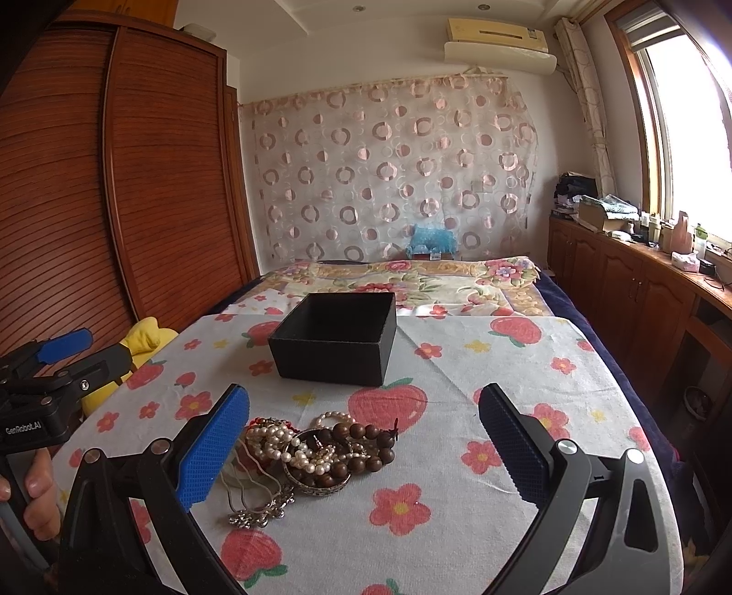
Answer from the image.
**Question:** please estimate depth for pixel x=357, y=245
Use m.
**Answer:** 2.24

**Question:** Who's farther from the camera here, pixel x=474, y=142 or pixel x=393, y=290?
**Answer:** pixel x=474, y=142

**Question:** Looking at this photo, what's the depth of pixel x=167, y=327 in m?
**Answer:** 0.90

